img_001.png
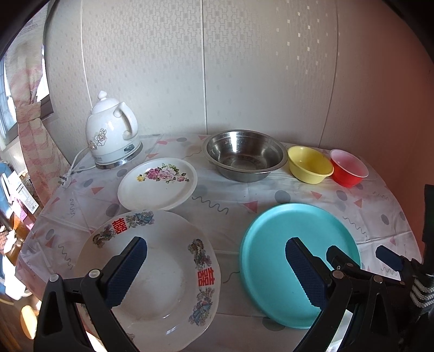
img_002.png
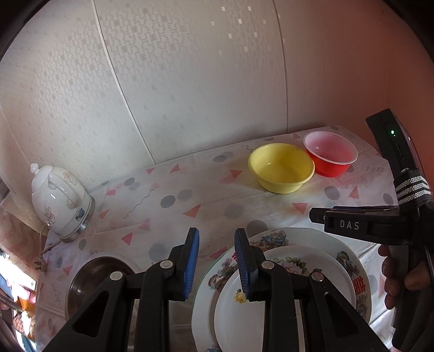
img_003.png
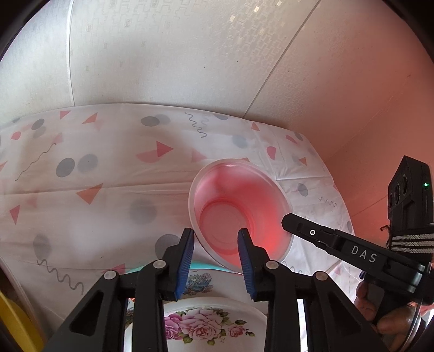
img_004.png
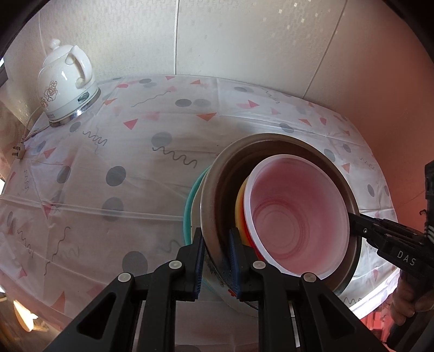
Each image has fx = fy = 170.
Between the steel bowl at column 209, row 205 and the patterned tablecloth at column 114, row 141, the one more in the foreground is the steel bowl.
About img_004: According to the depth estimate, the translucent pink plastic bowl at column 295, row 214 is 173 millimetres from the camera.
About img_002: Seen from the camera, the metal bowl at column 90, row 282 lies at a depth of 171 millimetres.
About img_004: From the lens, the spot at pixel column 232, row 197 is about 140 millimetres away.
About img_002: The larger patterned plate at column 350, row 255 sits 137 millimetres from the camera.
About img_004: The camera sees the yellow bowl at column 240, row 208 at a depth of 121 millimetres.
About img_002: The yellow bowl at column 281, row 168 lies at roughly 307 millimetres from the camera.
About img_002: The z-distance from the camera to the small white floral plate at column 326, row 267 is 145 millimetres.
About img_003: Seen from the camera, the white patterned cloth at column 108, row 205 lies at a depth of 153 millimetres.
